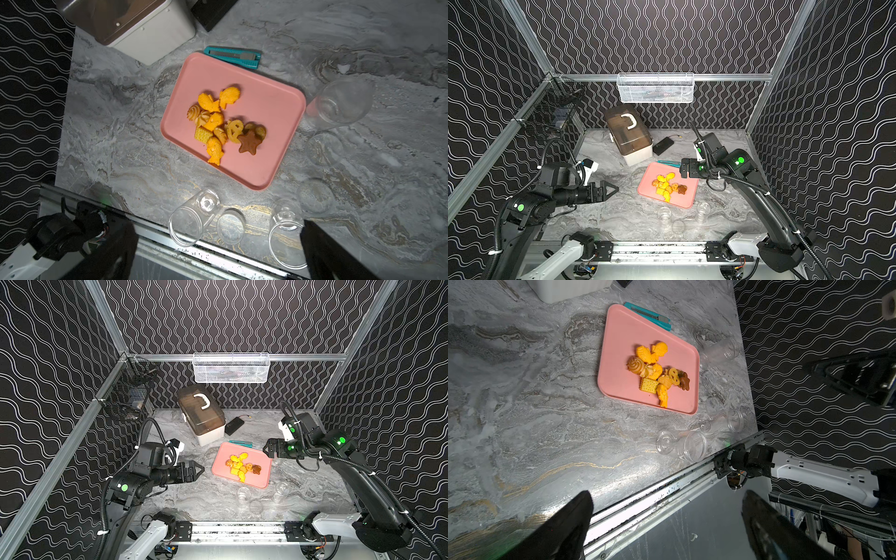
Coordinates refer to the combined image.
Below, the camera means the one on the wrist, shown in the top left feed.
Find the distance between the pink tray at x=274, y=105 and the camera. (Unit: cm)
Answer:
37.3cm.
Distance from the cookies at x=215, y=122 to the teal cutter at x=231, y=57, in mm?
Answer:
150mm.
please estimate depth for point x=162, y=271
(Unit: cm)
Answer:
43.9cm.
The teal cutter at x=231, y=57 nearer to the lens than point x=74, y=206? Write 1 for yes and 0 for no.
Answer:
1
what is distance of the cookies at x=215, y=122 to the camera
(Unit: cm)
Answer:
39.0cm.
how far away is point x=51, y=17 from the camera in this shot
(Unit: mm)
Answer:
554mm.
